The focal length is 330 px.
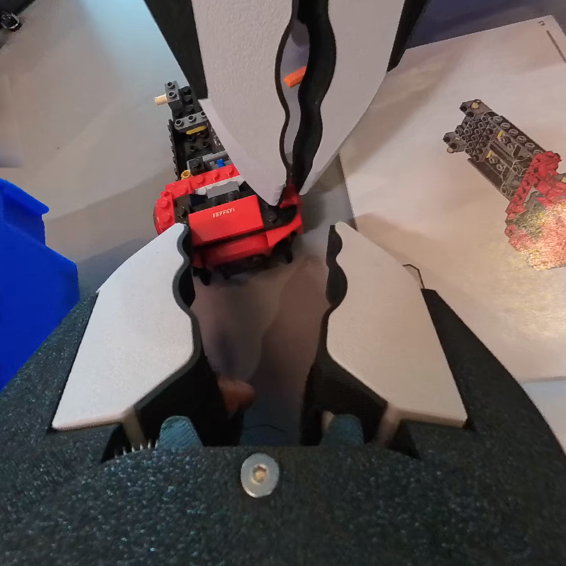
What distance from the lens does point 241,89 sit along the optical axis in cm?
9.0

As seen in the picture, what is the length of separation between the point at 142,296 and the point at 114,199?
0.13 meters

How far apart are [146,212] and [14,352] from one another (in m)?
0.10

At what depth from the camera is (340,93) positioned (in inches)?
4.12

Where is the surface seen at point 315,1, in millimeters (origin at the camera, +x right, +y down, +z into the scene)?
(9, -81, 86)

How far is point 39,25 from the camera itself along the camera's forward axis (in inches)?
9.73

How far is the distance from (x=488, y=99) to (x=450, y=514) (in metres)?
0.19

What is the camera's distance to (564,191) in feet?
0.49

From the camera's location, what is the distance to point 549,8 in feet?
0.59

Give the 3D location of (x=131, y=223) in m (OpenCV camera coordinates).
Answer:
(-0.089, -0.035, 0.181)

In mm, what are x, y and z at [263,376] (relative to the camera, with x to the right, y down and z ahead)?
(-10, 40, 150)

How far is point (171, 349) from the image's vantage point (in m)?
0.07

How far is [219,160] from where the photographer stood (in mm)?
165

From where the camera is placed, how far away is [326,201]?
0.550 ft

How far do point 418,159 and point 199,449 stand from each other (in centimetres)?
16.4

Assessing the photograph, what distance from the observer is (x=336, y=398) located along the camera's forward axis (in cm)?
7.7
